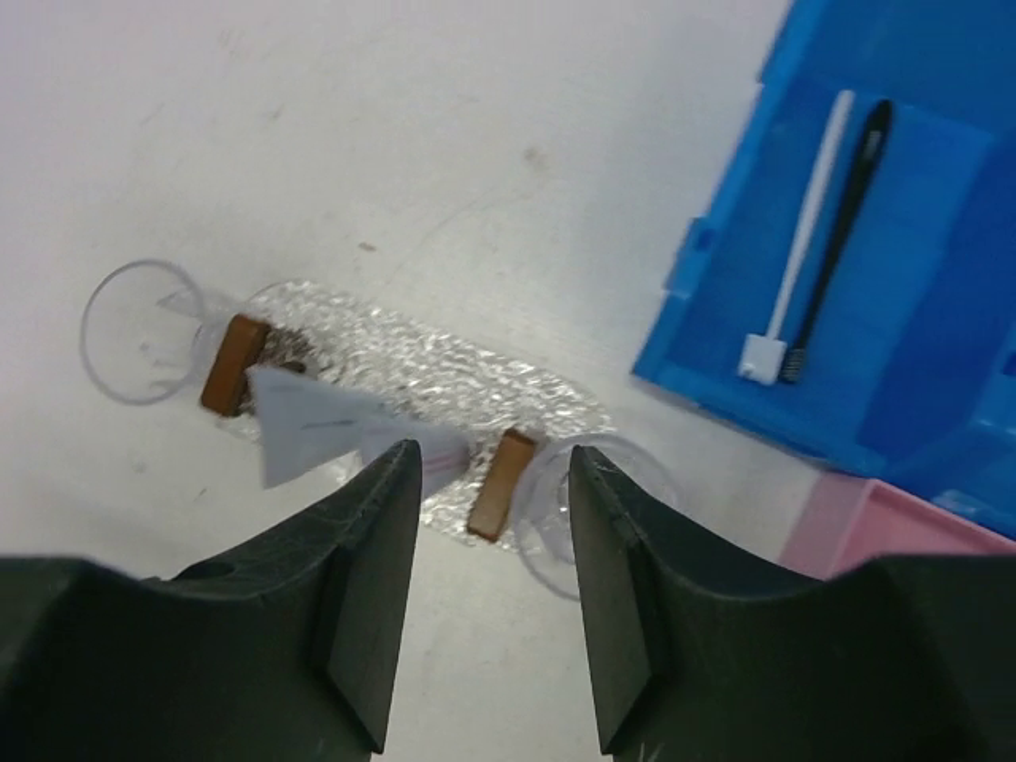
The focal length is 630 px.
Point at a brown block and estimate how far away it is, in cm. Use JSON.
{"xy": [488, 516], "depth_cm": 32.7}
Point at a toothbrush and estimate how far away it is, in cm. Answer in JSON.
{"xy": [869, 150], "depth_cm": 37.6}
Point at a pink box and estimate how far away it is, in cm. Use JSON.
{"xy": [854, 519], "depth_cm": 31.0}
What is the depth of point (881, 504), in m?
0.358
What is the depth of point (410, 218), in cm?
42.9
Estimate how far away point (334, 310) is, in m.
0.432
